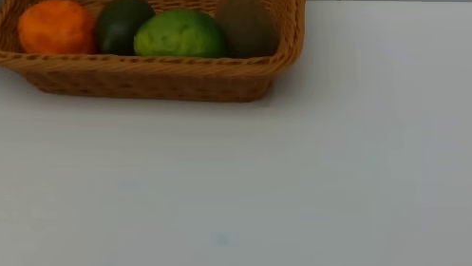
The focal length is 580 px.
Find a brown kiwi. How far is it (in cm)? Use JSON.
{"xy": [247, 26], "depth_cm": 54.0}
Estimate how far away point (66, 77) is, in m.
0.538
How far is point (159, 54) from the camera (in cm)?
52.5
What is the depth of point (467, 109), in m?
0.547
